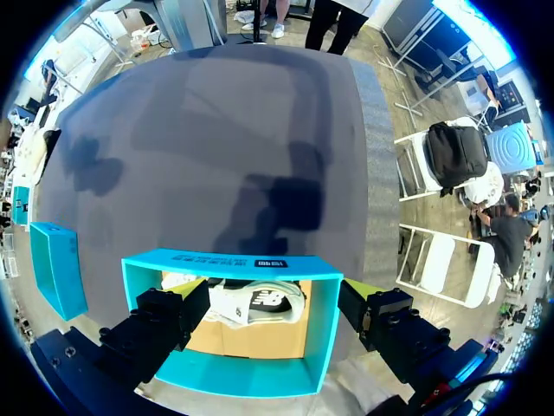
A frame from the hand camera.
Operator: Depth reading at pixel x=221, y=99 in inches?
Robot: About 15.4 inches
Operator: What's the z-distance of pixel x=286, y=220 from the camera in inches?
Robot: About 15.3 inches
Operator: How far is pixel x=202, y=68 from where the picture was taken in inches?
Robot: About 15.4 inches
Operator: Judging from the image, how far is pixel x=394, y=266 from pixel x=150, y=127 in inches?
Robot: About 30.2 inches
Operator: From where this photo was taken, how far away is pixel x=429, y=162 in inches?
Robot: About 32.1 inches
